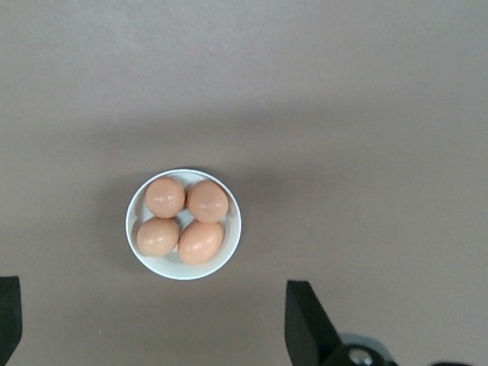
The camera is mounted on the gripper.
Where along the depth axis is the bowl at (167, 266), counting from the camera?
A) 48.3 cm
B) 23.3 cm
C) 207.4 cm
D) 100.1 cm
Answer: A
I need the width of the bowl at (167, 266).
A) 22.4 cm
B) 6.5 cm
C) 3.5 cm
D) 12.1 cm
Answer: D
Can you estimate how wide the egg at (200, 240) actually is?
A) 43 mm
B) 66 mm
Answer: A
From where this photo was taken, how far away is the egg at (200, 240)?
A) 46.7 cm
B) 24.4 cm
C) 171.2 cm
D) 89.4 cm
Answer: A
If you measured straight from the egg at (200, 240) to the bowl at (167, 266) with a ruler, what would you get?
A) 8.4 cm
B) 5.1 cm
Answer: B
